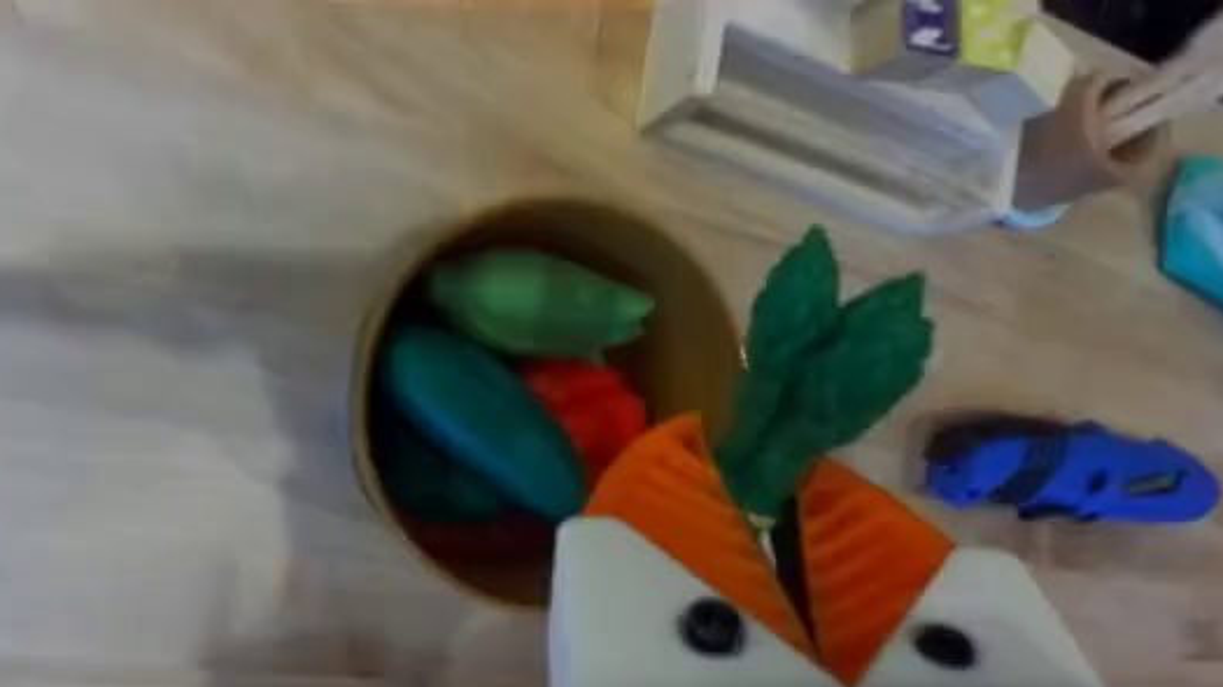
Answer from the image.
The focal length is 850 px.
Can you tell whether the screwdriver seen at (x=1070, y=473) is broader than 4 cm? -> yes
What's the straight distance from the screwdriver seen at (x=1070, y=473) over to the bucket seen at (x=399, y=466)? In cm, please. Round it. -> around 37 cm
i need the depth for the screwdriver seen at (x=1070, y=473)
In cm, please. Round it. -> around 45 cm
